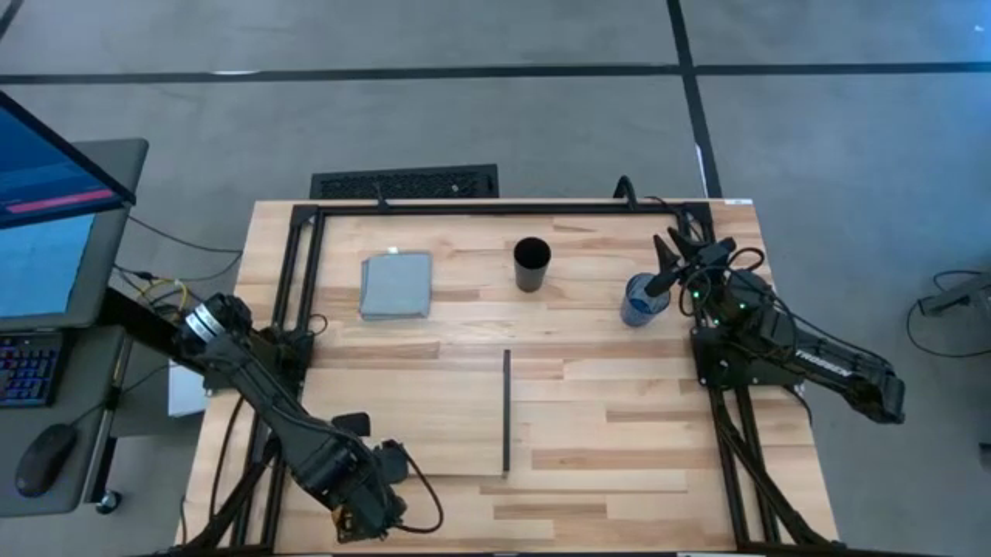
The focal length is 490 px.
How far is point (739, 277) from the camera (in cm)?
79.9
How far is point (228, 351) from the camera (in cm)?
59.9
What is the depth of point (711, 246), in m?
0.852
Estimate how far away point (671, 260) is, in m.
0.892
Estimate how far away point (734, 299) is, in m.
0.802
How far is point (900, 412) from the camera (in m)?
0.833
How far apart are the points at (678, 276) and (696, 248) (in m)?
0.068
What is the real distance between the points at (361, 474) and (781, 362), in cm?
75.3
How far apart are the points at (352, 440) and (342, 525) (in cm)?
18.6
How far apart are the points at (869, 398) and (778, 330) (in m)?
0.190
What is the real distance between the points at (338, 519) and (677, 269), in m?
0.694
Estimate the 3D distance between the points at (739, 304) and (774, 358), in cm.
18.3
